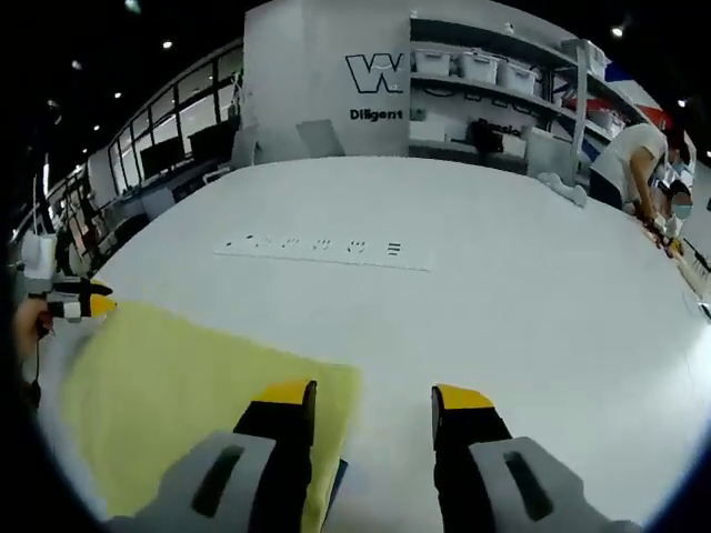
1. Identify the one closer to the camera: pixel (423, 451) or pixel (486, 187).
pixel (423, 451)
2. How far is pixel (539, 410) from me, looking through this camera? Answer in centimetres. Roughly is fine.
around 11 centimetres
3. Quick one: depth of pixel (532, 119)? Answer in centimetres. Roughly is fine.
around 155 centimetres
